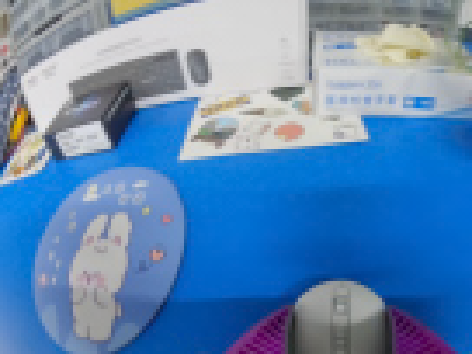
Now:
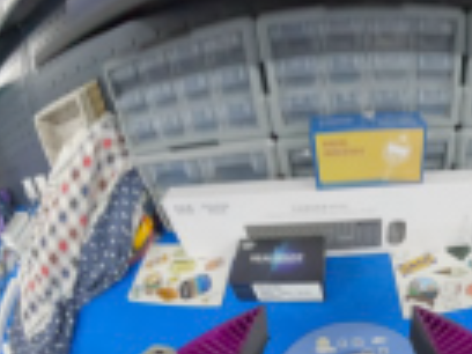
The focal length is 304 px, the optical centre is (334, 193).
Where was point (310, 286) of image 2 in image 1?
[94, 128]
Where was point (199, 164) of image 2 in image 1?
[50, 40]
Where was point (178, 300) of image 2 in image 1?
[22, 173]
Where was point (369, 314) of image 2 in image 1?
[146, 158]
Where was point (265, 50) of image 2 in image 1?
out of view
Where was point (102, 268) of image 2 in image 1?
out of view
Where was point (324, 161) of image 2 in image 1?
out of view
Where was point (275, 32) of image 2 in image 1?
out of view
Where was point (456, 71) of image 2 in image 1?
out of view
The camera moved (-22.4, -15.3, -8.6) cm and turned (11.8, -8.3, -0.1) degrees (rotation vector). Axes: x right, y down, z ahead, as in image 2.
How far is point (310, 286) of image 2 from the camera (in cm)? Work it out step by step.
Match in image 1: (94, 128)
Lens distortion: too large to triangulate
Depth ≈ 41.9 cm
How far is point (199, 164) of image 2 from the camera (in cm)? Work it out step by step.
Match in image 1: (50, 40)
Lens distortion: too large to triangulate
Depth ≈ 48.6 cm
